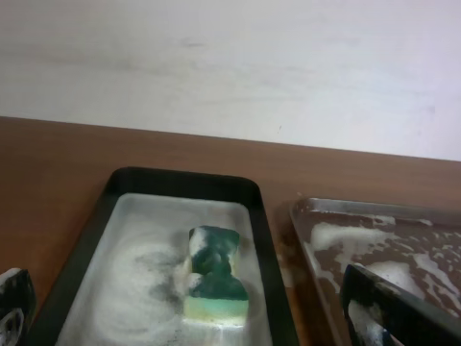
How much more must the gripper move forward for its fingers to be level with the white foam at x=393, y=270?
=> 18.8 centimeters
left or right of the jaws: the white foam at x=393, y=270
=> Right
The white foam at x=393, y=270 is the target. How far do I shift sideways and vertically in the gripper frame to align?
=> Right: 22.4 centimeters / down: 17.3 centimeters
